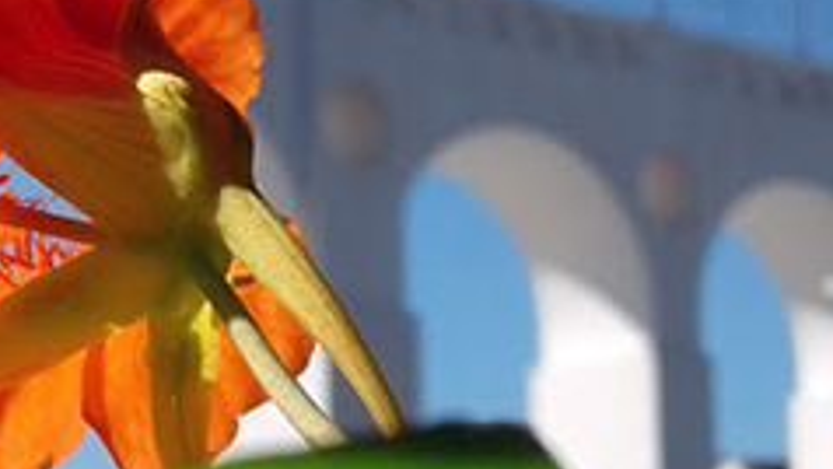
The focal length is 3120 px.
[request] Report the depth value at the plant stem near (271, 365).
[reply] about 210 millimeters
